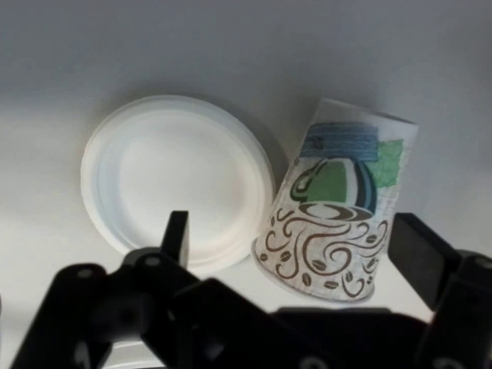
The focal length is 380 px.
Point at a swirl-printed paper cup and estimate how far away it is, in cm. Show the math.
Position in the image: (321, 244)
Opposite edges: (305, 293), (362, 109)
Size in pixels = √((362 − 305)² + (293 − 109)²) = 193 px
True size ≈ 11.3 cm
Depth = focal length × true size / size in pixels = 380 × 11.3 / 193 = 22.2 cm
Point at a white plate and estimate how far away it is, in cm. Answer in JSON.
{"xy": [176, 158], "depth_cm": 29.1}
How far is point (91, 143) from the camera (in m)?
0.289
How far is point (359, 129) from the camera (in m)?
0.208
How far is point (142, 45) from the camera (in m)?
0.259
